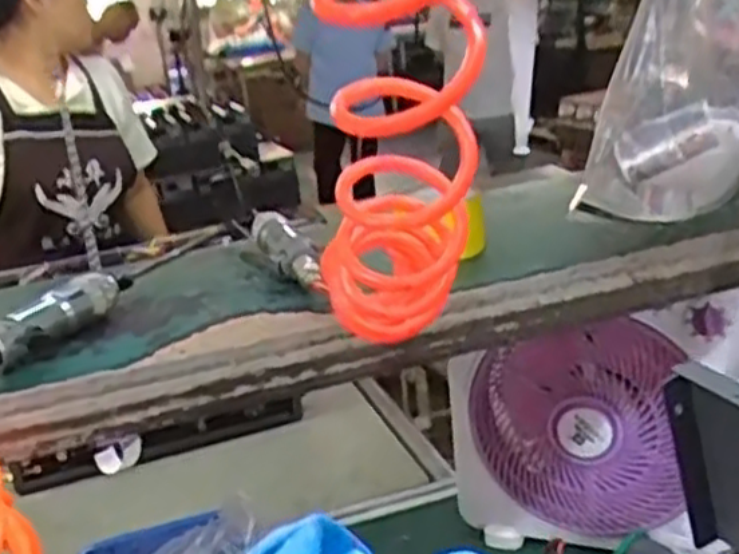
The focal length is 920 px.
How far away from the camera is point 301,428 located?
1536 mm

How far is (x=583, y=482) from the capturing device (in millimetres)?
1049

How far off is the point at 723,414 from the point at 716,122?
0.357 meters

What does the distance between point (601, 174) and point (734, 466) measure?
13.22 inches

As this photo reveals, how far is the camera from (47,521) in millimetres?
1380

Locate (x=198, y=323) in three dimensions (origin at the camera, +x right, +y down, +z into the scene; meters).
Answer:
(-0.153, 0.041, 0.820)

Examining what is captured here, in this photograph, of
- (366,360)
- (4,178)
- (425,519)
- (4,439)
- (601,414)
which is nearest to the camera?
(4,439)

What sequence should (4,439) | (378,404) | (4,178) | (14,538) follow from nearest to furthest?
(14,538)
(4,439)
(378,404)
(4,178)

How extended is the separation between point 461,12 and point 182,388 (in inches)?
17.37

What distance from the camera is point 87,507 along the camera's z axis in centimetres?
141.2

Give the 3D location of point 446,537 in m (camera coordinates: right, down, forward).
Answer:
(0.096, 0.326, 1.158)

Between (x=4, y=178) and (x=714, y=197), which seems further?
(x=4, y=178)

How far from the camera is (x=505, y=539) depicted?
1.126 m

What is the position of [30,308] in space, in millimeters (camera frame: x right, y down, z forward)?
(-296, 28, 794)

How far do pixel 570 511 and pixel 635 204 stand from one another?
0.431 m

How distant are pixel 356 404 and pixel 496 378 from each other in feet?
1.568

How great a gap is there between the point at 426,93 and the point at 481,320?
0.392 m

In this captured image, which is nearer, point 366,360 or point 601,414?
point 366,360

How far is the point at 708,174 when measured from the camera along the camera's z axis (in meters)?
0.787

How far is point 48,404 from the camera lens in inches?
28.34

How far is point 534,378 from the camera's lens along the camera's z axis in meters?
1.073

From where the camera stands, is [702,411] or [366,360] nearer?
[702,411]

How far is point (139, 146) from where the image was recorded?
2.051 meters
